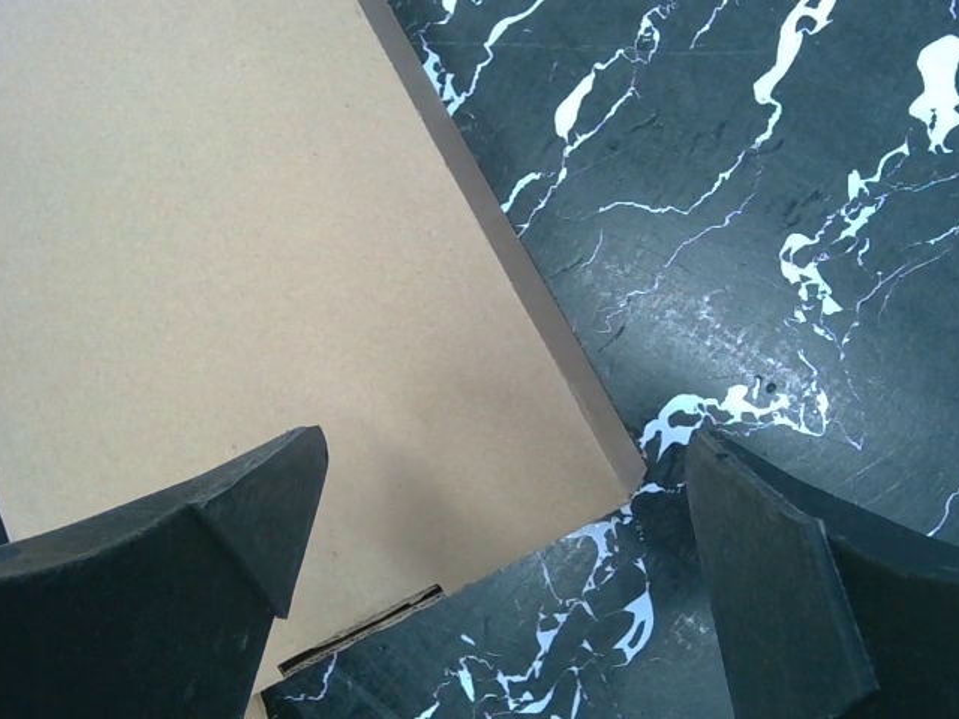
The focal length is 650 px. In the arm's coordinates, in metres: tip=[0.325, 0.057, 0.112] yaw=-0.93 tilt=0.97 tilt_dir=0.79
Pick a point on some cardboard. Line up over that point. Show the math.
Cardboard: at (213, 261)
Spot straight below the gripper: (532, 438)
Offset right in the picture ≈ -0.103 m
Offset up in the picture ≈ 0.056 m
Picture right, in the arm's axes = (cos(yaw), sin(yaw)) = (cos(-0.93), sin(-0.93)) = (0.598, -0.802)
Picture up, in the arm's axes = (-sin(yaw), cos(yaw)) = (0.802, 0.598)
Move = offset right × picture right + offset up × picture up = -0.103 × (0.598, -0.802) + 0.056 × (0.802, 0.598) = (-0.017, 0.116) m
New position = tip + move = (0.325, 0.057) + (-0.017, 0.116) = (0.308, 0.173) m
Length of the move = √((-0.017)² + 0.116²) = 0.117 m
Lined up before moving (within 0.02 m)? 0.117 ≥ 0.02, so no
